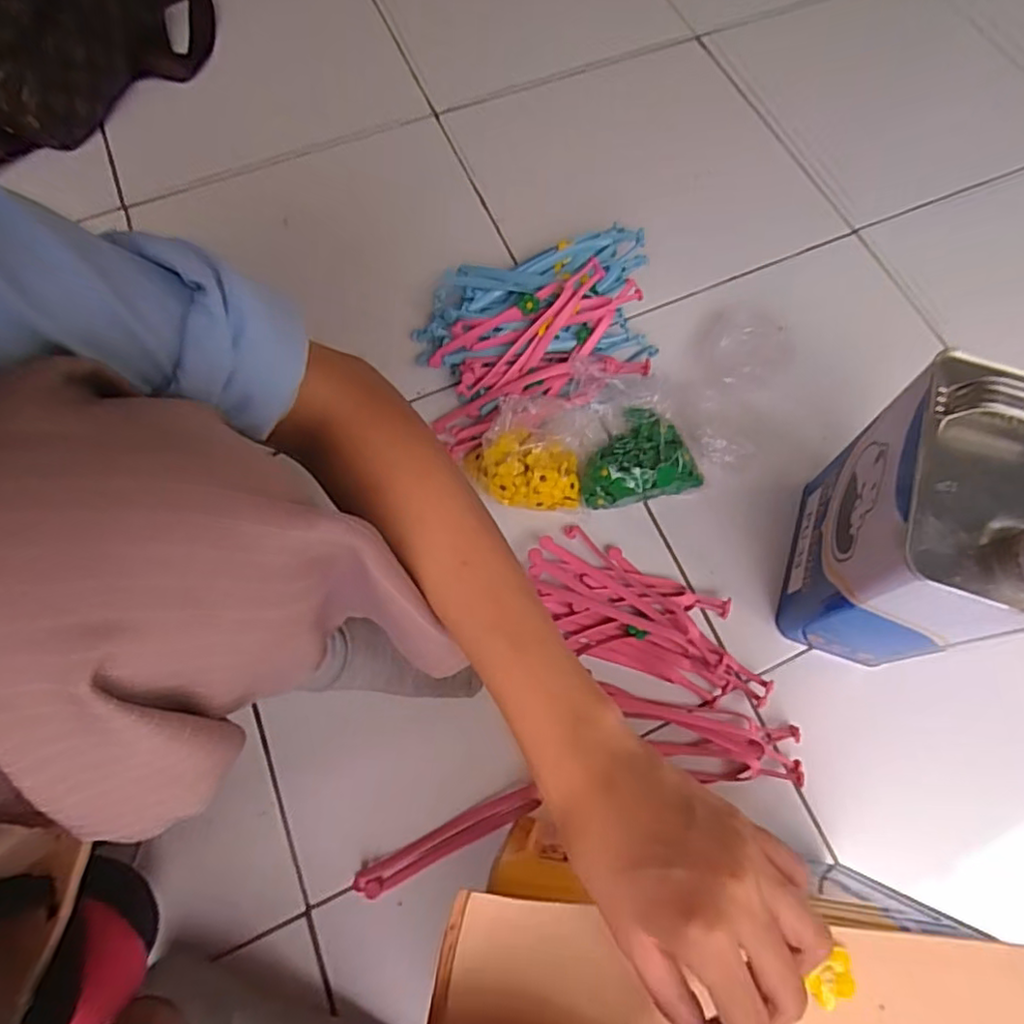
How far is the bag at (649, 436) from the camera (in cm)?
61.3
